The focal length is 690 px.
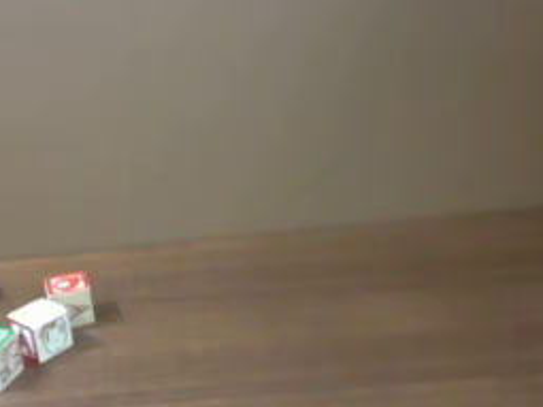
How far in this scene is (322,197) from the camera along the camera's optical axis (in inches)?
25.23

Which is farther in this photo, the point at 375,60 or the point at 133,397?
the point at 375,60

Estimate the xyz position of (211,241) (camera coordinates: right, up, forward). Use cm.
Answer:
(-5.5, -3.6, 62.5)

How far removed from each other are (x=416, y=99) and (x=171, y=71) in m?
0.21

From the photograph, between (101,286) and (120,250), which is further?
(120,250)

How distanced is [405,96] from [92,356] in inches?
13.72

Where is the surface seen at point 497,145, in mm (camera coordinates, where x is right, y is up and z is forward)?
(204, 50, 654)

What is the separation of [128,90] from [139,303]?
0.18 meters

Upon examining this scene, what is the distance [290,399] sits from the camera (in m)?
0.41

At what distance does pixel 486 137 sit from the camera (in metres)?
0.65

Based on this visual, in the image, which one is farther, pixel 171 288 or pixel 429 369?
pixel 171 288

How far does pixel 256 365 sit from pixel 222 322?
5.9cm

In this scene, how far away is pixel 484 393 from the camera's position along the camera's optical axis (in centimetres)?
41.4

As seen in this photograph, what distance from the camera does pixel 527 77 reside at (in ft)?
2.08

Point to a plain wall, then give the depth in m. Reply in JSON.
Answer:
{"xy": [179, 50], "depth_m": 0.570}

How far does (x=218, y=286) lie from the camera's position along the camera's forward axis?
0.55 metres

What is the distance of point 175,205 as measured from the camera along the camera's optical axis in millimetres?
617

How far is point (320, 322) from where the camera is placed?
490mm
